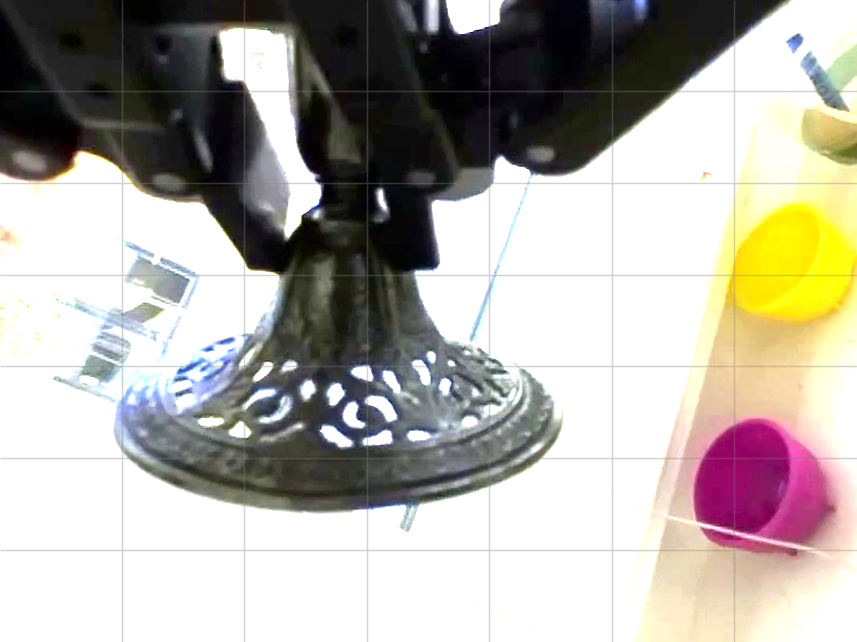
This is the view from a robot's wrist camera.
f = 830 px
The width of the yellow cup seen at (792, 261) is 6 centimeters.
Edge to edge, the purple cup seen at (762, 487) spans 6 centimeters.
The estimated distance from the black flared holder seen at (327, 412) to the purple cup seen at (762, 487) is 30 centimeters.
